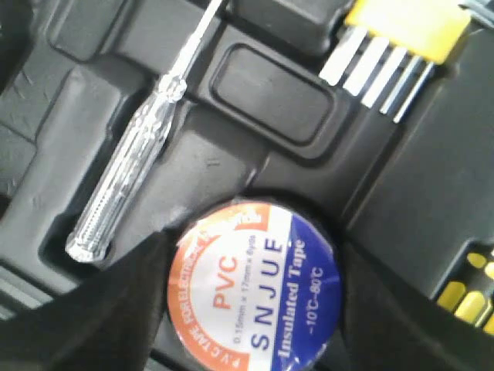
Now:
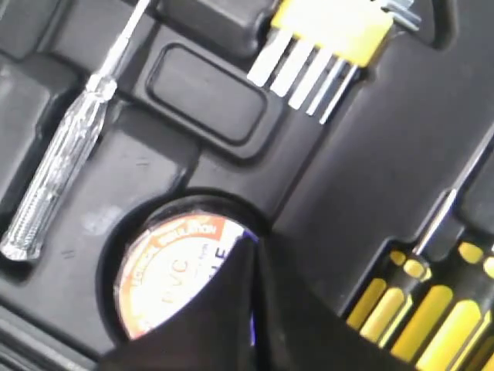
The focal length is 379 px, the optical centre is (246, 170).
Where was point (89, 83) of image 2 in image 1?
[161, 84]
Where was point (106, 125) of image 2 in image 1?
[173, 126]
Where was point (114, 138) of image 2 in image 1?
[184, 139]
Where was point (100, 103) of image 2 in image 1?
[170, 104]
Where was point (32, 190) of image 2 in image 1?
[101, 191]
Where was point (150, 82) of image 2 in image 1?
[214, 83]
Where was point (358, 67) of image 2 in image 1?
[434, 65]
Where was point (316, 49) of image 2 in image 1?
[391, 47]
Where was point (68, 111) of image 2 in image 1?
[138, 112]
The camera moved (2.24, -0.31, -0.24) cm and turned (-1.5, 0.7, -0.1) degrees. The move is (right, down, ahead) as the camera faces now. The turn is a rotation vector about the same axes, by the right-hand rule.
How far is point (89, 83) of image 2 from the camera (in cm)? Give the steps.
Same point in image 1: (161, 84)
Lens distortion: small
Corrected for the turn = (161, 84) rotated by (1.5, -0.7, 0.1) degrees = (156, 73)
Shift in x = 156 - 89 = 67 px
Pixels from centre = 156 - 246 = -90 px
Depth = (focal length × move right - pixels from centre × move ahead) / shift = (379 × 2.24 - (-90) × (-0.24)) / 67 = (848.96 - 21.6) / 67 = 827.36 / 67 = 12.3 cm
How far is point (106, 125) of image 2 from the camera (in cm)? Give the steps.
Same point in image 1: (173, 126)
Lens distortion: small
Corrected for the turn = (173, 126) rotated by (1.5, -0.7, 0.1) degrees = (168, 116)
Shift in x = 168 - 106 = 62 px
Pixels from centre = 168 - 246 = -78 px
Depth = (focal length × move right - pixels from centre × move ahead) / shift = (379 × 2.24 - (-78) × (-0.24)) / 62 = (848.96 - 18.72) / 62 = 830.24 / 62 = 13.4 cm
